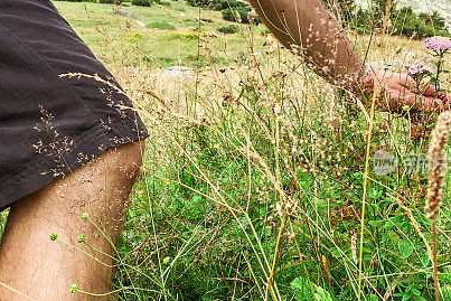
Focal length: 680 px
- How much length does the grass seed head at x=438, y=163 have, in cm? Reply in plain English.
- Roughly 6.0 cm.
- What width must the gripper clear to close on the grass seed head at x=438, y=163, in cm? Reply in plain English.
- roughly 0.9 cm
